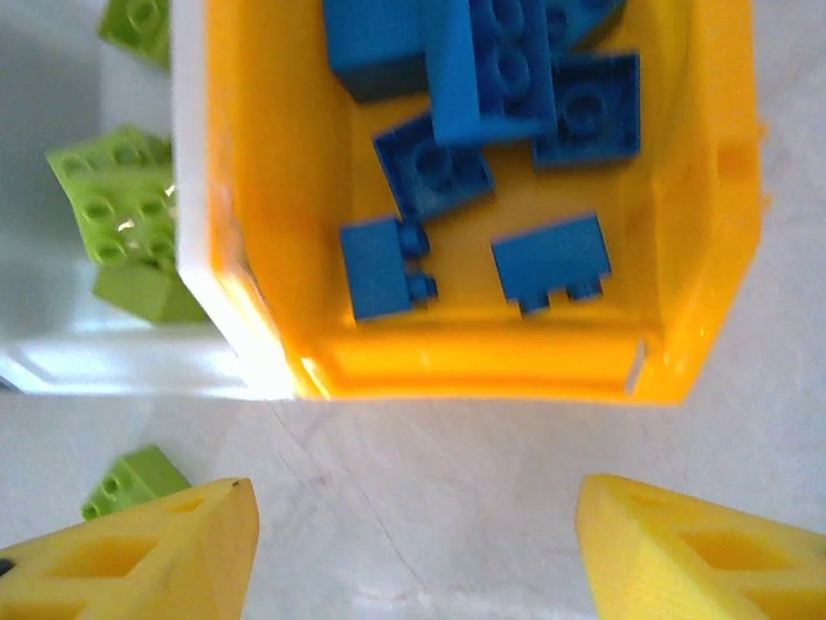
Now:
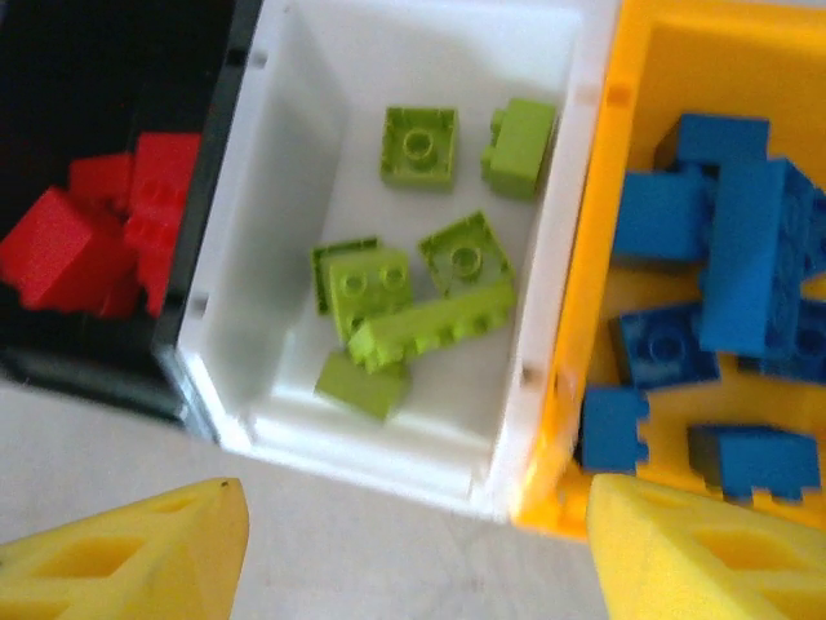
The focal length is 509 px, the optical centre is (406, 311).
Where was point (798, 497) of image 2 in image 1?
[597, 289]
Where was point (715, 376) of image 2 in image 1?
[486, 180]
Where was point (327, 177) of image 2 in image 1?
[83, 90]
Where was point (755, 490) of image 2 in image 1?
[550, 293]
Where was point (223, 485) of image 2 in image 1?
on the gripper
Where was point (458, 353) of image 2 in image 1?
hidden
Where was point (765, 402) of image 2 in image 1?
[576, 202]
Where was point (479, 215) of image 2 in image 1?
hidden
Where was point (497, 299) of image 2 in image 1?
hidden
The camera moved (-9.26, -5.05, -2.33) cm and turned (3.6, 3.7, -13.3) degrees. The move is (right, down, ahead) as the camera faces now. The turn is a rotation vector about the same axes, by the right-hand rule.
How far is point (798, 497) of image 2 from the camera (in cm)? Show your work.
Match in image 1: (597, 289)
Lens distortion: small
With the camera's turn undone = (597, 289) rotated by (-3.6, -3.7, 13.3) degrees = (557, 361)
Parallax in x = 557 − 798 = -241 px
Pixels from centre = 557 − 406 = 151 px
Depth = (focal length × move right − pixels from centre × move ahead) ÷ parallax = (509 × (-9.26) − 151 × (-2.33)) ÷ (-241) = (-4713.34 − (-351.83)) ÷ (-241) = -4361.51 ÷ (-241) = 18.1 cm
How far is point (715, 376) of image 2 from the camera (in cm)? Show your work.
Match in image 1: (486, 180)
Lens distortion: small
With the camera's turn undone = (486, 180) rotated by (-3.6, -3.7, 13.3) degrees = (476, 232)
Parallax in x = 476 − 715 = -239 px
Pixels from centre = 476 − 406 = 70 px
Depth = (focal length × move right − pixels from centre × move ahead) ÷ parallax = (509 × (-9.26) − 70 × (-2.33)) ÷ (-239) = (-4713.34 − (-163.1)) ÷ (-239) = -4550.24 ÷ (-239) = 19.0 cm
